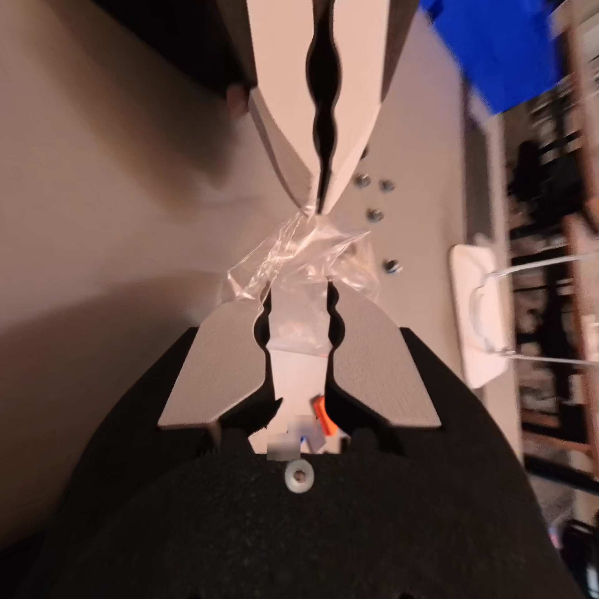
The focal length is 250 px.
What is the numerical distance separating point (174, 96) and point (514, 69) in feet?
2.11

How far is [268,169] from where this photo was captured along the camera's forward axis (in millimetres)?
221

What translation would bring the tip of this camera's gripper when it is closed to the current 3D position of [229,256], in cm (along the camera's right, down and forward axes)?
(-5.4, -2.4, 4.8)

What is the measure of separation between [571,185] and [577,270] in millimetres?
454

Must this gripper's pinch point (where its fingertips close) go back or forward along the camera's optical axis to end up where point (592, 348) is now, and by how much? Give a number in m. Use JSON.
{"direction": "forward", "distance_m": 1.037}

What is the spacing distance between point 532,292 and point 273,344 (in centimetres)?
390.5

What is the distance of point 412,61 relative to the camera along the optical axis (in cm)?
39.3

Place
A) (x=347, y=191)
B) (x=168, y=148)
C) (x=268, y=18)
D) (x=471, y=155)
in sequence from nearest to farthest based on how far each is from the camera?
(x=268, y=18), (x=168, y=148), (x=347, y=191), (x=471, y=155)

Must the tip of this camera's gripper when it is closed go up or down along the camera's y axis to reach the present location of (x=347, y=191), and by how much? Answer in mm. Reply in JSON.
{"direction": "up", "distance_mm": 110}

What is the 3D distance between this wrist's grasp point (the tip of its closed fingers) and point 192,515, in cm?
11.2

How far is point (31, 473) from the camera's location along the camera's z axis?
122mm

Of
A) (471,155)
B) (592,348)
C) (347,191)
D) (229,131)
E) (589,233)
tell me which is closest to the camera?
(229,131)

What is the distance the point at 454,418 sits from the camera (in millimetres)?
64

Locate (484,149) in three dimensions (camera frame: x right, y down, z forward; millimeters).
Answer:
(400, -324, 543)

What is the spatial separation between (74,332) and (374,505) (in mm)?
165

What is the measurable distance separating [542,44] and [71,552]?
916 millimetres

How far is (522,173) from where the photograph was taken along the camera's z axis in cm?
177.8

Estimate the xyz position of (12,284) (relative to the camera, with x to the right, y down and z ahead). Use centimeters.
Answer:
(-14.4, -0.8, 12.6)

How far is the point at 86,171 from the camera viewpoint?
0.15 m

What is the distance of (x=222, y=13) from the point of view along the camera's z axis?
0.301ft

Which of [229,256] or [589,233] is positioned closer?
[229,256]

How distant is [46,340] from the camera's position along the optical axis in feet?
0.43

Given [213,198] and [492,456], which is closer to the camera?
[492,456]

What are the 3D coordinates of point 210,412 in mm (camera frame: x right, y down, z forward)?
(-23, 29, 65)

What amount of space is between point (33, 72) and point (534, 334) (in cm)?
256.0

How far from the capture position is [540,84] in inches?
19.24
